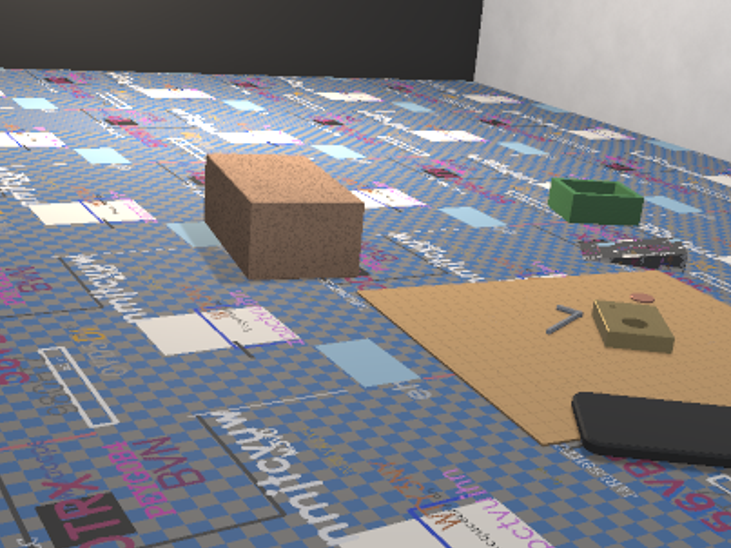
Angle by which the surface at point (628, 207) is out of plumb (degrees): 1°
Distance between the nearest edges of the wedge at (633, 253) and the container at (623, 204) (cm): 7.0 centimeters
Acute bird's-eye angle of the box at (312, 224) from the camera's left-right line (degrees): 70°
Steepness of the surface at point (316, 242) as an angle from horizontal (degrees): 90°
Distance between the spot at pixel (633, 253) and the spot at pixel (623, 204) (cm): 13.3 centimeters
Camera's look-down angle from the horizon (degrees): 18°
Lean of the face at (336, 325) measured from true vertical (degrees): 90°
